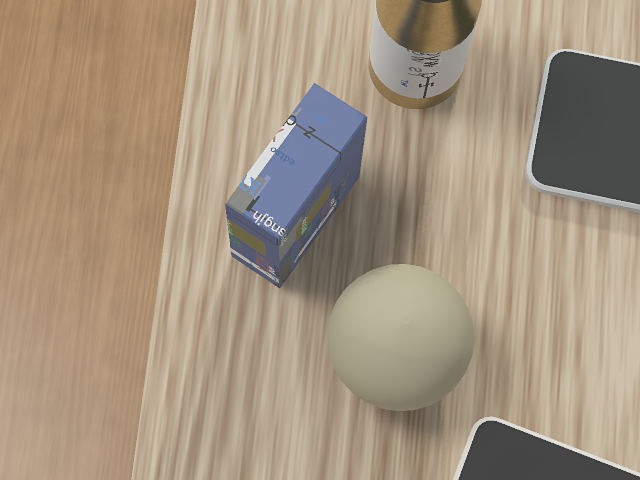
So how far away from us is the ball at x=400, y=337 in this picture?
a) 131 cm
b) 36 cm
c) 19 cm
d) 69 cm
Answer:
d) 69 cm
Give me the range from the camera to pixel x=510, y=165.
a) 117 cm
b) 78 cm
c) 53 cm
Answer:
b) 78 cm
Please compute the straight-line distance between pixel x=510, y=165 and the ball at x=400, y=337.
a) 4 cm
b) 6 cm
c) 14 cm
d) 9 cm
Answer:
c) 14 cm
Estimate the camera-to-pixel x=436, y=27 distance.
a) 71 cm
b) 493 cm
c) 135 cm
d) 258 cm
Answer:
a) 71 cm
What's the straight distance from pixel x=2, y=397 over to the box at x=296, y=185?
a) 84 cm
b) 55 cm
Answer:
a) 84 cm
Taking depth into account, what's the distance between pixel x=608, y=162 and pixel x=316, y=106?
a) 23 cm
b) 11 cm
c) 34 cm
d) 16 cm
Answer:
d) 16 cm
